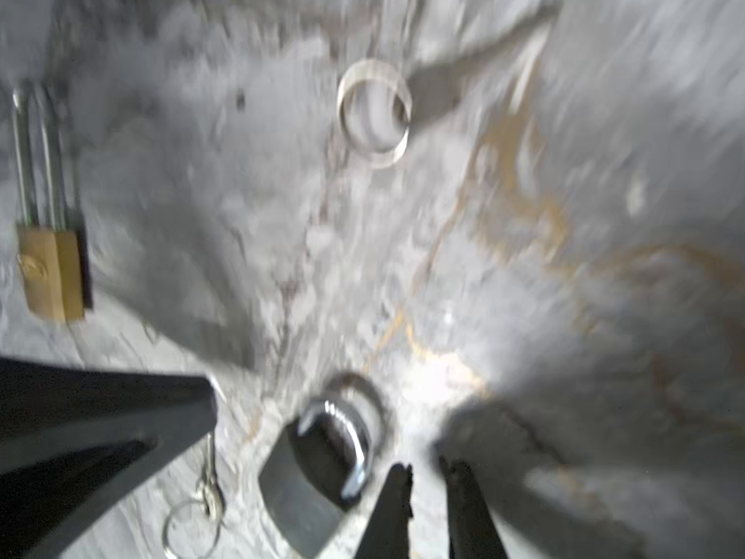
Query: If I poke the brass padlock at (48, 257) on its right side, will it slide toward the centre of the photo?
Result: No.
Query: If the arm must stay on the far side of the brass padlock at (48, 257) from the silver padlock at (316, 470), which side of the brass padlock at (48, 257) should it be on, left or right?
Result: Left.
